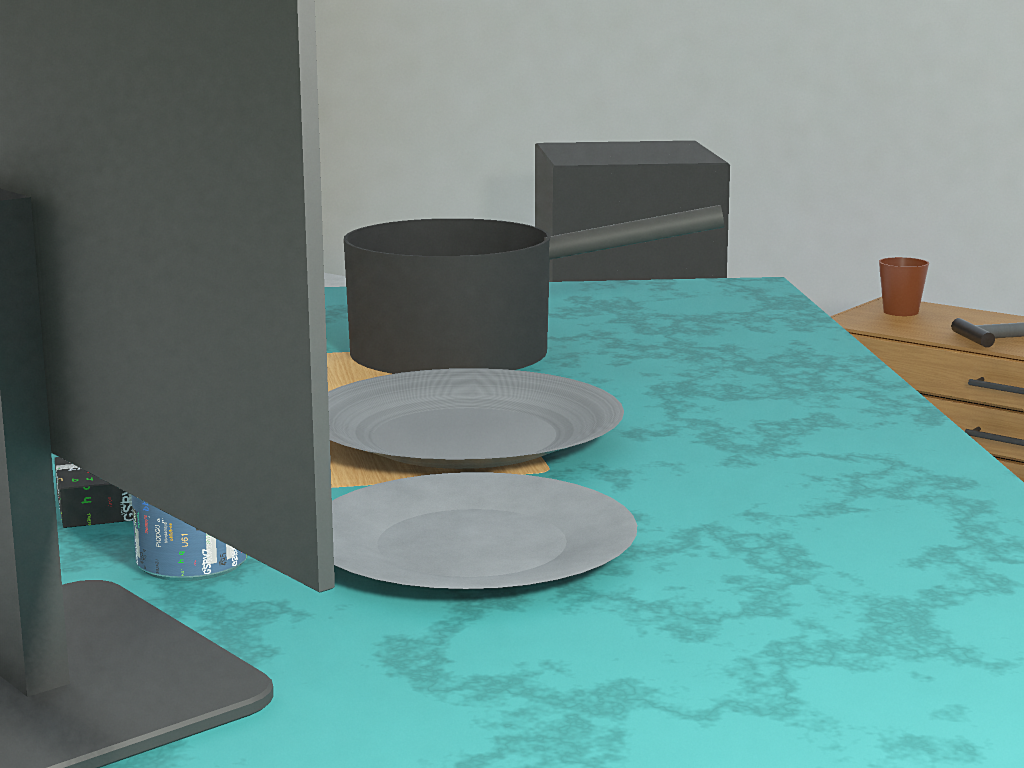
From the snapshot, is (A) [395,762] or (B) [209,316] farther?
(A) [395,762]

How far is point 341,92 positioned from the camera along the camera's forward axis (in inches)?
215.89

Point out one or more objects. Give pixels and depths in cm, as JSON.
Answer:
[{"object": "plate", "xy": [477, 530], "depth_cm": 118.1}]

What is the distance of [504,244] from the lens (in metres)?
1.726

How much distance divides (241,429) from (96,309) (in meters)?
0.135

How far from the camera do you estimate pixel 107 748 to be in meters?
0.864

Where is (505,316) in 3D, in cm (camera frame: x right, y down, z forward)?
(-0.6, -6.3, 158.3)

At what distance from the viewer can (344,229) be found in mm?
5607

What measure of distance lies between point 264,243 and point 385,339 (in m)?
0.888

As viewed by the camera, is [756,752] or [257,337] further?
[756,752]

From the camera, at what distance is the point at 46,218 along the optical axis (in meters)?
0.857

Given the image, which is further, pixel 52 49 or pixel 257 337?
pixel 52 49

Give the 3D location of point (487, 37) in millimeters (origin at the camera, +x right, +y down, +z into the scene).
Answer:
(-73, -1034, 5067)

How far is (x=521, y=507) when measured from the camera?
4.002 feet

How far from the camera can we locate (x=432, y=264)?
1.551 metres

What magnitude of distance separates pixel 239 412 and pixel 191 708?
0.235 meters

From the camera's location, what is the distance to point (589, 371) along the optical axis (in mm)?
1602

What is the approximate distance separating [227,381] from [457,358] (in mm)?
835
